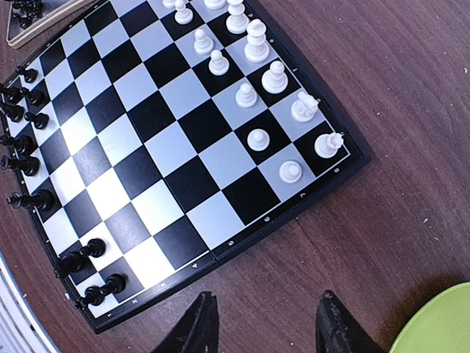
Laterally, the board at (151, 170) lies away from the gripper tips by 8.6cm to the left.
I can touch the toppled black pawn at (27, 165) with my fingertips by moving 21.1cm to the left, 0.7cm up and 10.1cm forward.
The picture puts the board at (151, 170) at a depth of 19.6cm.
